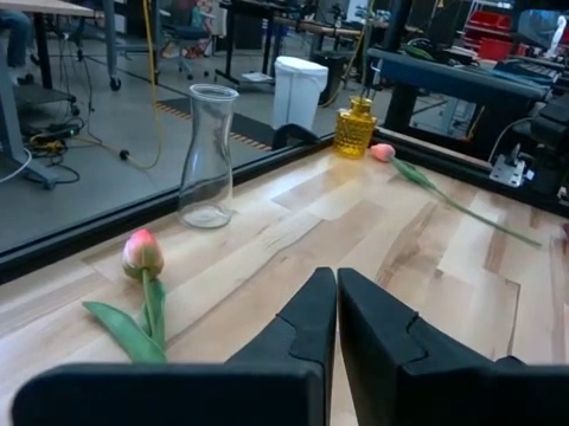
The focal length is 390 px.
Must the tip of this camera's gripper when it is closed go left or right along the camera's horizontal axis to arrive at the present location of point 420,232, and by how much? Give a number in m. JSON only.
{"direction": "right", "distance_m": 0.160}

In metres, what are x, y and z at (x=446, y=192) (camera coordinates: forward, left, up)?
(0.619, -0.266, 0.034)

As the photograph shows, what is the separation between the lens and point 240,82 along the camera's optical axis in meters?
4.71

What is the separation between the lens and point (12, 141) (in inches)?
83.69

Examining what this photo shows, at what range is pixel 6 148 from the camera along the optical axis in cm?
215.2

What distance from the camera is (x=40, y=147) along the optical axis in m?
2.43

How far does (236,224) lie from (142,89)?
158.91 inches

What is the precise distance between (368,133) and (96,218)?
468mm

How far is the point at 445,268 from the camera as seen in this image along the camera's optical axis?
422mm

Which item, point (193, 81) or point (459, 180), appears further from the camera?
point (193, 81)

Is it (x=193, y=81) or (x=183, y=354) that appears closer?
(x=183, y=354)

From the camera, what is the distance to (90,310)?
28.7 centimetres

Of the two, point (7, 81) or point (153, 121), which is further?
point (153, 121)

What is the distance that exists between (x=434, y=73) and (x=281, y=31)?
4396mm

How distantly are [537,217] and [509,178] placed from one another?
102 mm

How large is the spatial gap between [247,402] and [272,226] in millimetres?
408

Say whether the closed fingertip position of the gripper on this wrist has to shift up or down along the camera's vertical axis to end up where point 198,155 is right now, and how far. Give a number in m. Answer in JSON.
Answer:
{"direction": "up", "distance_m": 0.077}

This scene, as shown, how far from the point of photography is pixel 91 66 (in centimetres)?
429.4

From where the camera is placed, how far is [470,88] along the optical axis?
3.100ft

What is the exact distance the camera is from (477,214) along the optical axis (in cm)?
56.3

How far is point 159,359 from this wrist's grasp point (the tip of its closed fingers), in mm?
190

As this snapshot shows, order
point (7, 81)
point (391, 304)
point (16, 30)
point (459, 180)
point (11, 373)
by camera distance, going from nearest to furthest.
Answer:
point (391, 304)
point (11, 373)
point (459, 180)
point (7, 81)
point (16, 30)

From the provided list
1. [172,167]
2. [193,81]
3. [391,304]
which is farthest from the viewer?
[193,81]

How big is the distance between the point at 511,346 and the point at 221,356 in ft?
0.83

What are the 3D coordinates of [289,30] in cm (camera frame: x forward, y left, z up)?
(528.9, -7.8, 251.9)

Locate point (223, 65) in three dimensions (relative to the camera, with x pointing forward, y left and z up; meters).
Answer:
(5.310, 0.830, 2.021)

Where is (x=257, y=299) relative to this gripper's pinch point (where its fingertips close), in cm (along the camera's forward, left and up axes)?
(22.5, 3.8, -5.5)
